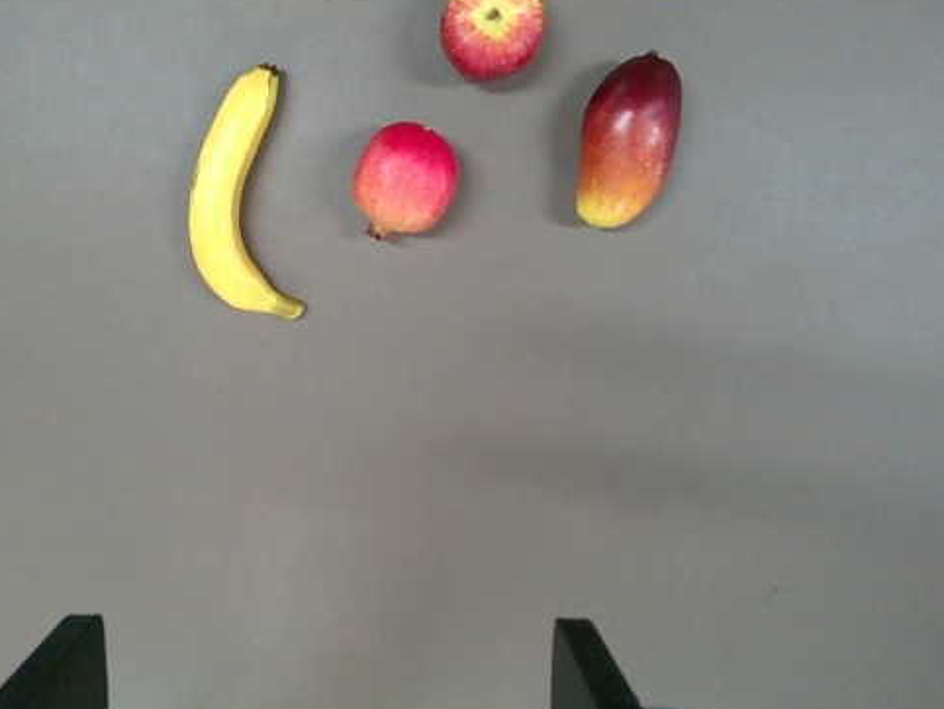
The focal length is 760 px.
Question: Do you know how far the fingertips are from the red fruit at pixel (406,171)?
Answer: 41.6 cm

